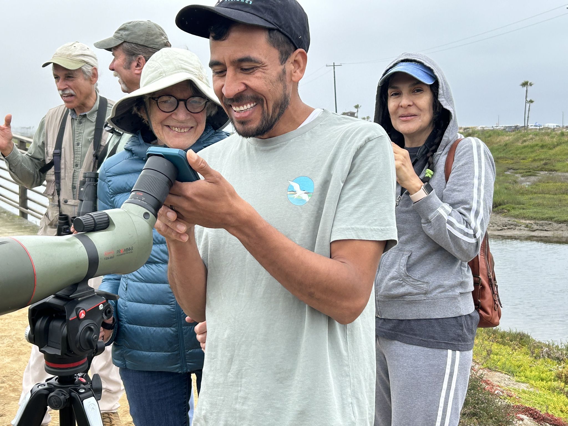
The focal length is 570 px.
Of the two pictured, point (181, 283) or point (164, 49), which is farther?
point (164, 49)

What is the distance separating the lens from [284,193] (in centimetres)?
153

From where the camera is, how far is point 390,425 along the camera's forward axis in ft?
8.19

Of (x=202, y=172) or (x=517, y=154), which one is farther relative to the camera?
(x=517, y=154)

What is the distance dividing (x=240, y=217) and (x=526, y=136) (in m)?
35.3

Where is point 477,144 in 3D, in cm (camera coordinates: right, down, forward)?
(83, -29, 245)

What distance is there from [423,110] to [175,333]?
1483 millimetres

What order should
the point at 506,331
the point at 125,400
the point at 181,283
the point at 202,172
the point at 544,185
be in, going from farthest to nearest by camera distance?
the point at 544,185 → the point at 506,331 → the point at 125,400 → the point at 181,283 → the point at 202,172

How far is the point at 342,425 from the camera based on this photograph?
142 cm

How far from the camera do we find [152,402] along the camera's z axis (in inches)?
93.2

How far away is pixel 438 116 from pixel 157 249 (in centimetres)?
142

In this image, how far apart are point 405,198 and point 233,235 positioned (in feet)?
4.08

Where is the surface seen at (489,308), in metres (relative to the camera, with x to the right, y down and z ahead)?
(0.88, 0.41, 2.43)

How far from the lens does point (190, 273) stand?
5.40ft

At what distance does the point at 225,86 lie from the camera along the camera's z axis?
156 centimetres

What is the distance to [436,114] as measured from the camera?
263cm

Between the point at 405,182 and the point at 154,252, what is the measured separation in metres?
1.08

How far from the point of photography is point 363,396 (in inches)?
58.6

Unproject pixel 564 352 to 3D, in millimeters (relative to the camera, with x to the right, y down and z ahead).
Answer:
(3458, 1725, 6988)

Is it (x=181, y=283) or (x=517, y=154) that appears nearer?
(x=181, y=283)

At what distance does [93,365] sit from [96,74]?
2138mm

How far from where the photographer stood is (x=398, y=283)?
2354 millimetres

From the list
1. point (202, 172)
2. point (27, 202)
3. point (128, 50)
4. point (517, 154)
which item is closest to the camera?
point (202, 172)
